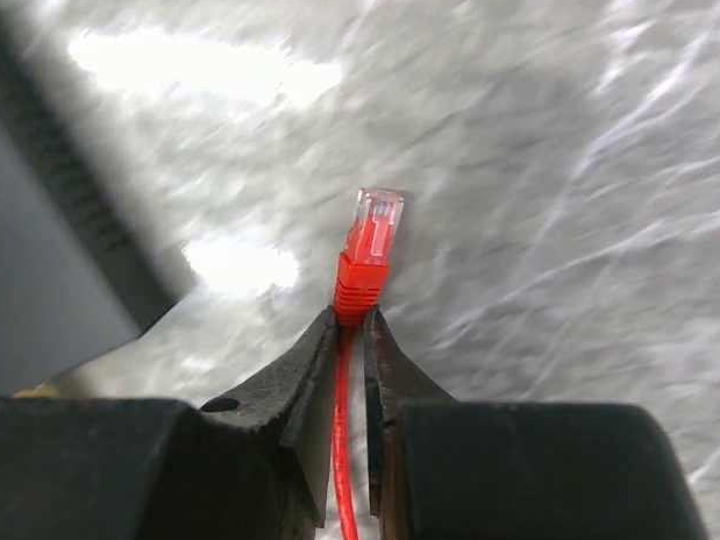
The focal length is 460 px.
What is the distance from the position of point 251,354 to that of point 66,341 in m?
0.054

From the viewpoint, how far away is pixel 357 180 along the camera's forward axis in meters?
0.137

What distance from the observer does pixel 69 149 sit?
131 mm

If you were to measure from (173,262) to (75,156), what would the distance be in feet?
0.135

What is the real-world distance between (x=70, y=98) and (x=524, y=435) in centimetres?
15.1

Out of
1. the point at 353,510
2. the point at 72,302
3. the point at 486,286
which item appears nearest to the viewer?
the point at 353,510

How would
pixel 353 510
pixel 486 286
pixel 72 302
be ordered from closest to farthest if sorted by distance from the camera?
pixel 353 510 < pixel 72 302 < pixel 486 286

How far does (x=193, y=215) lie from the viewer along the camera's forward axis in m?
0.142

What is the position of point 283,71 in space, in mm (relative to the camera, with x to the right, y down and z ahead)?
(-22, -56, 128)

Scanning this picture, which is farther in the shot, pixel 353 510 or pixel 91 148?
pixel 91 148

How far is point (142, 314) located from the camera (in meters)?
0.131

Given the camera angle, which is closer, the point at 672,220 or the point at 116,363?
the point at 672,220

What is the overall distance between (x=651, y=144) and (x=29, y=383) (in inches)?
7.66

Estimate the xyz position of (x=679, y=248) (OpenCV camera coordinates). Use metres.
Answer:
(0.100, -0.007, 0.141)

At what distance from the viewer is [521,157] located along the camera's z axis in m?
0.134

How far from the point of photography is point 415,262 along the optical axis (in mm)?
145

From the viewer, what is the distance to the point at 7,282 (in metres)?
0.123

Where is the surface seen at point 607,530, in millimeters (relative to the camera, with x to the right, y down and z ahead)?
(16, 16, 28)

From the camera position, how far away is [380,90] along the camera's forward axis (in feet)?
0.423

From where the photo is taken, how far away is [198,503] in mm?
34

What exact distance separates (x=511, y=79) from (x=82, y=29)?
0.395 ft

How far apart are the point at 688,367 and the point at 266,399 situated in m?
0.149

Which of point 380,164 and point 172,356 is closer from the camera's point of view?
point 380,164
